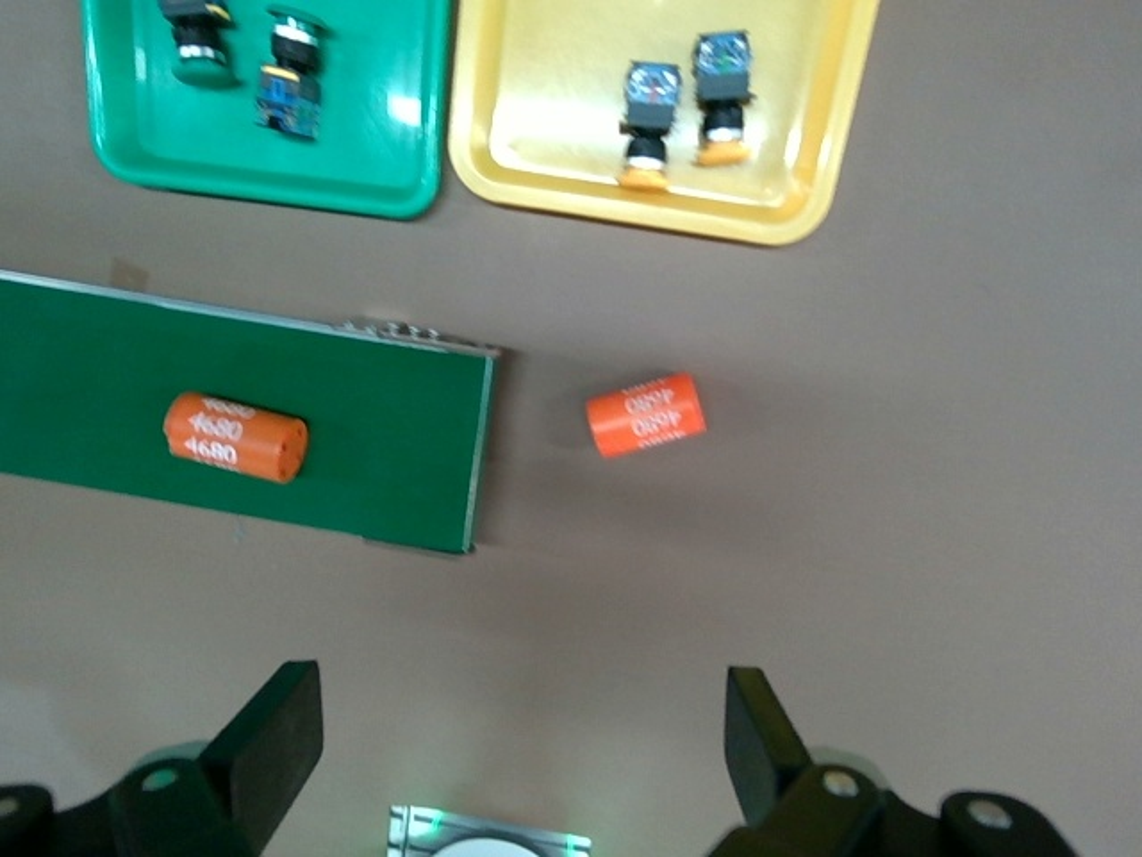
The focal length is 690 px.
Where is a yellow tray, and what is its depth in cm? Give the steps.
Pixel: (537, 141)
Opposite edges: (452, 122), (850, 122)
Span in the image = 850 − 452 = 398 px
Real span ≈ 26.7 cm
Distance = focal length × real span ÷ span in the image = 690 × 26.7 ÷ 398 = 46.3 cm
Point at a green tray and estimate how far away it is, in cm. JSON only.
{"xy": [97, 361], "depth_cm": 48.7}
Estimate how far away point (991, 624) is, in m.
0.575
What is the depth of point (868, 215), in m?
0.493
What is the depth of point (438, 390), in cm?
48.1
